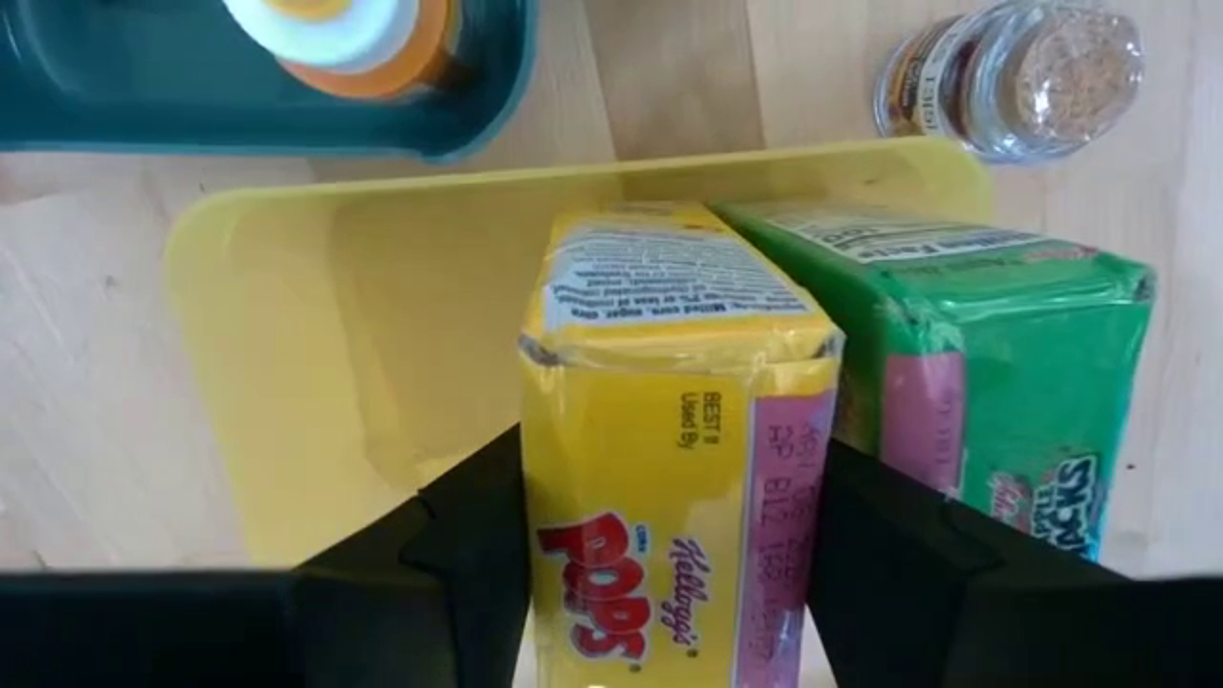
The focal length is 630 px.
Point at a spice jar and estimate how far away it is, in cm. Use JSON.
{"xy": [1011, 75], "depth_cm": 14.4}
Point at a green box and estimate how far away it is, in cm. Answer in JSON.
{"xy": [956, 364], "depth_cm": 8.8}
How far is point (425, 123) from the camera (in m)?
0.18
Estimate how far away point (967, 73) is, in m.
0.16
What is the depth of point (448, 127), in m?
0.17
